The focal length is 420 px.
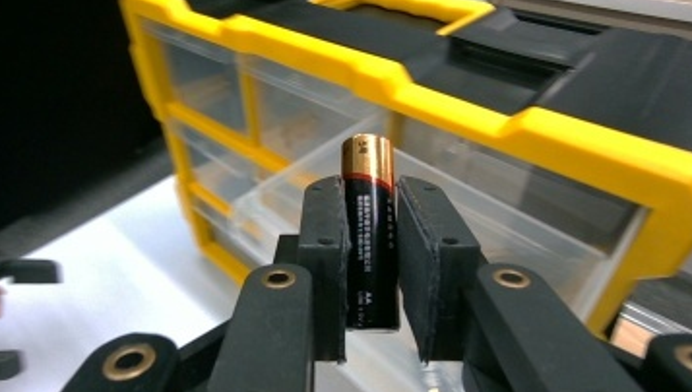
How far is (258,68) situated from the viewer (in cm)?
26.7

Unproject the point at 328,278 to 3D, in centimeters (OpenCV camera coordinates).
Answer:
(-0.3, 1.5, 7.9)

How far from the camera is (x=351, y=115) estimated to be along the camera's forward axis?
229mm

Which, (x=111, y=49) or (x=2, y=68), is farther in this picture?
(x=111, y=49)

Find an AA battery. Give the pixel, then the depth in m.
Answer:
(367,231), 0.111 m

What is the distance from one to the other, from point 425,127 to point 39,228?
159.8 centimetres

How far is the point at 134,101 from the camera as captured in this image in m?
1.51

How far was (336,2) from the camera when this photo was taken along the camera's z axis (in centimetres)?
31.8

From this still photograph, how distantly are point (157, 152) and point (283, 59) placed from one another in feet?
5.41

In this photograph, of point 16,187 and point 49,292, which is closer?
point 49,292

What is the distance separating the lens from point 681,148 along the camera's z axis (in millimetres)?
153

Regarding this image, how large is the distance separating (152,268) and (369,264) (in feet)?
1.56

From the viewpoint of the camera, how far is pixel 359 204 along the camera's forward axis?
11.7 centimetres

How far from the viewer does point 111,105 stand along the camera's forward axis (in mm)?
1445

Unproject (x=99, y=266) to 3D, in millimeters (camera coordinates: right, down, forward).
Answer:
(-303, 87, 510)

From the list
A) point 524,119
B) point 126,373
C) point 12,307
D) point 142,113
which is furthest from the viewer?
point 142,113

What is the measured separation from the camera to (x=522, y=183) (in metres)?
0.20

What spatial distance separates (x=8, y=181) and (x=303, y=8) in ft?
4.72
